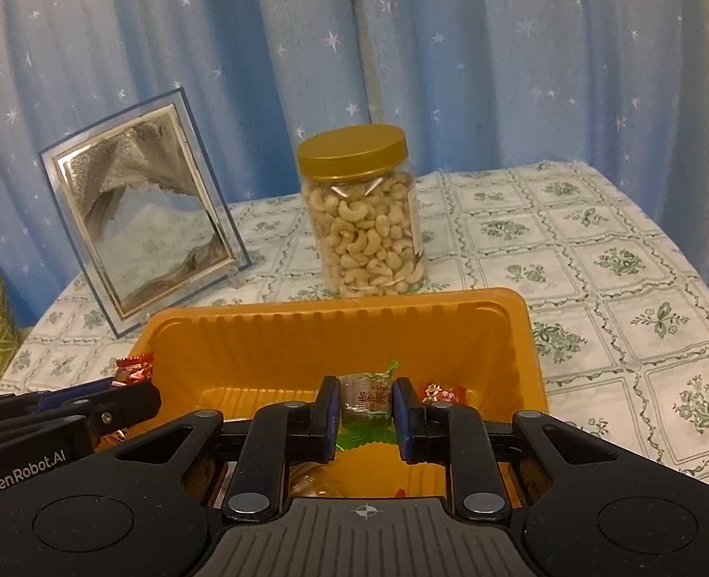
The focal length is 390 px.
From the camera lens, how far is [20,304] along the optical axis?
2.799ft

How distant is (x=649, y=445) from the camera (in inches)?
7.42

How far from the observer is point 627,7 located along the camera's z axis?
1.380ft

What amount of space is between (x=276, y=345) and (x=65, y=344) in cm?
33.4

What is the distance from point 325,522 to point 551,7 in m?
0.628

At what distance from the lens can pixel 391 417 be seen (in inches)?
4.80

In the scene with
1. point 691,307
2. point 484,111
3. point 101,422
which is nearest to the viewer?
point 101,422

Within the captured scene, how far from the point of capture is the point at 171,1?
0.461 m

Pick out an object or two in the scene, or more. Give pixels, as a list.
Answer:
- small red sweet (442, 395)

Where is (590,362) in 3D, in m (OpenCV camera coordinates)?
(0.171, 0.053, 0.252)

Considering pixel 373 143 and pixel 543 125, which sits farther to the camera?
pixel 543 125

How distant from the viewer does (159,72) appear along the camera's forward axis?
1.771ft

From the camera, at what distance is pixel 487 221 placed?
0.434 meters

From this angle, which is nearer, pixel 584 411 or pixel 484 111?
pixel 584 411

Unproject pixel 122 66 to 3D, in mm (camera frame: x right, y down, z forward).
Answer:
(-396, -375, 518)

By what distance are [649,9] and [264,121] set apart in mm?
700

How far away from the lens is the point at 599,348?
0.848 ft

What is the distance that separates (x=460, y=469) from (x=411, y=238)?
0.289 metres
